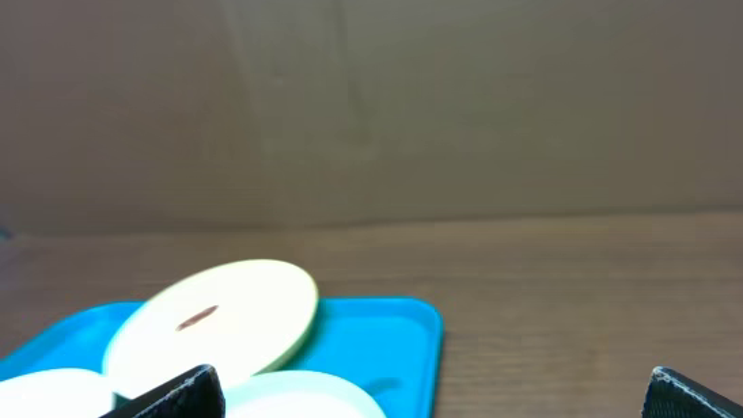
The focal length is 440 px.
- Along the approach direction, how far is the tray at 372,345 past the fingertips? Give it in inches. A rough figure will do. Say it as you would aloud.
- Ten inches.
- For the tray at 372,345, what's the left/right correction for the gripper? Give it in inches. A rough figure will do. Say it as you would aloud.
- Left by two inches.
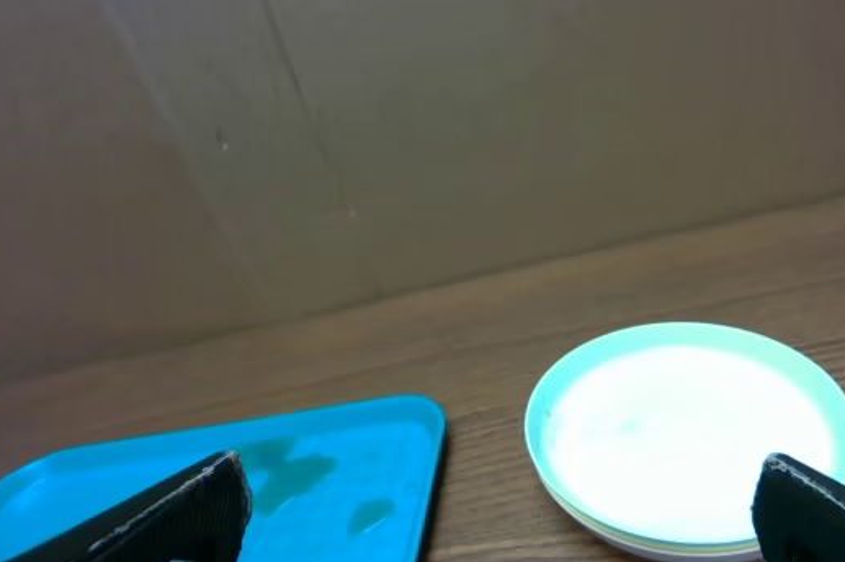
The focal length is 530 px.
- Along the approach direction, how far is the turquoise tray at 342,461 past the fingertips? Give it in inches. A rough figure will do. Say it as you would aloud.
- Nine inches.
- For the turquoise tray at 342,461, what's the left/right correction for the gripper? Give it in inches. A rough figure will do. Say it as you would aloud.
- Left by five inches.
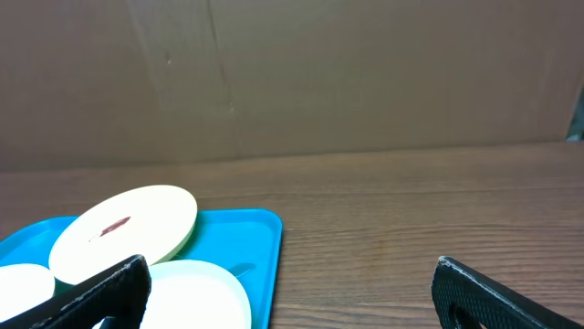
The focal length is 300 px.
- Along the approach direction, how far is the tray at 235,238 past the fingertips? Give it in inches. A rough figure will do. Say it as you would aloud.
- Ten inches.
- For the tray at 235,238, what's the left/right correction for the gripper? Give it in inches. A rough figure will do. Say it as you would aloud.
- Left by three inches.
